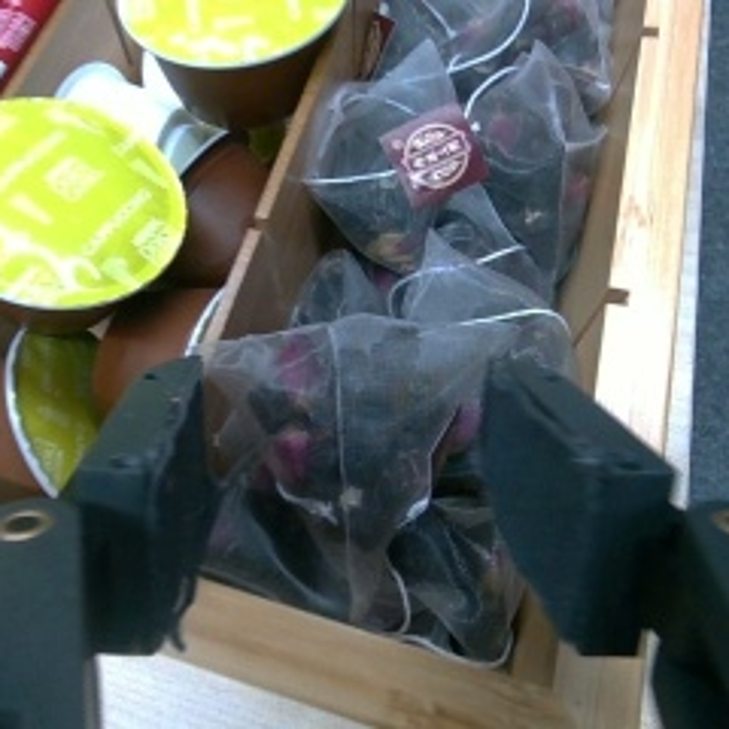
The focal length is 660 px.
- Teleop here, how wide is the maroon tag @ (429, 144) so I can set the jaws? No need to be exact.
- 19 millimetres.
- How far off is the maroon tag @ (429, 144) from whoever took this picture? No need to be exact.
- 155 millimetres.
